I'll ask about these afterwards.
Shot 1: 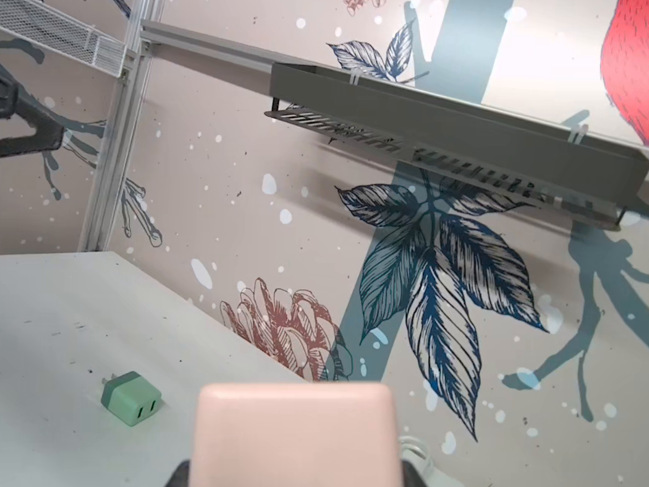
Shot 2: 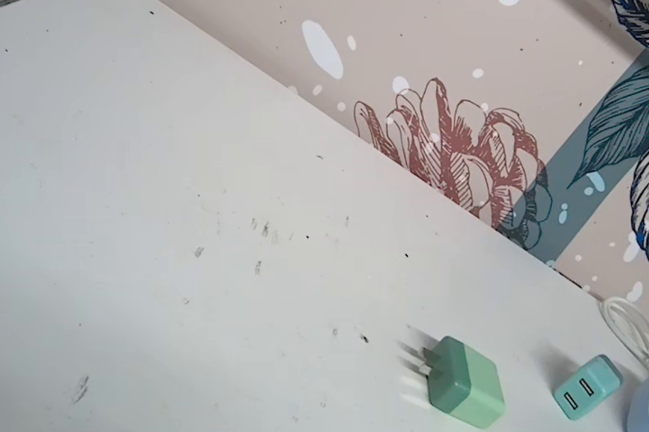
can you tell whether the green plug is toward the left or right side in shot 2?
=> right
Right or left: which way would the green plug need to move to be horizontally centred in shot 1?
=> right
